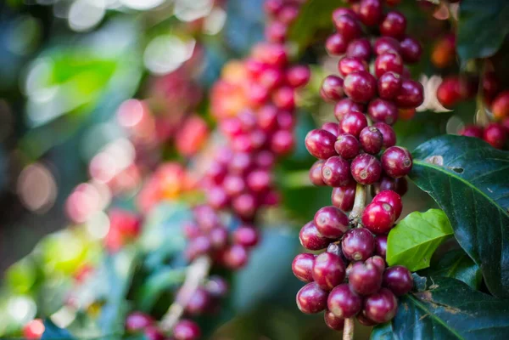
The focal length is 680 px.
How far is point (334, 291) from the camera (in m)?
0.28
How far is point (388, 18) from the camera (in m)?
0.36
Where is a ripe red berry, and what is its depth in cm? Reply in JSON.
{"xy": [328, 270], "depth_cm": 28.3}
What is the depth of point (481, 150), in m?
0.32
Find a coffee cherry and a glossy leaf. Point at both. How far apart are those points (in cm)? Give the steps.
Coffee cherry: pixel (381, 306), depth: about 27.6 cm
Glossy leaf: pixel (417, 239), depth: about 30.0 cm
Difference across the image: about 3.2 cm
Depth difference = 30.0 - 27.6 = 2.4 cm
Distance = sqrt(difference across the image^2 + depth difference^2) = sqrt(3.2^2 + 2.4^2) = 4.0 cm
